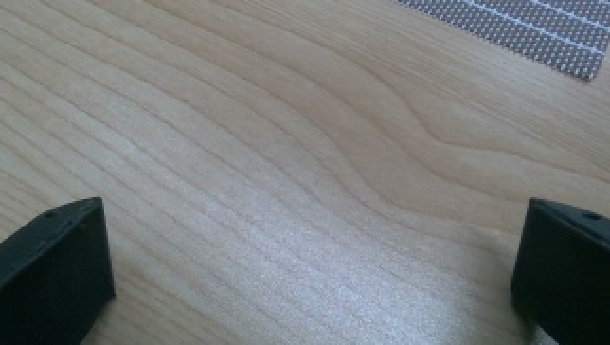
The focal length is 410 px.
From the viewpoint of this photo, the spot at pixel x=548, y=273 is 7.9 cm away.
The depth at the spot at pixel x=506, y=217 is 10.8 cm.
The distance from the camera to the spot at pixel x=220, y=292 is 9.3 cm.
In the real scene, the spot at pixel x=404, y=48 and the spot at pixel x=205, y=71 are separated by 6.3 cm, point to point.
In camera coordinates, the spot at pixel x=538, y=78 has a depth of 13.1 cm.
The spot at pixel x=370, y=186 lies at roughly 10.9 cm from the camera.
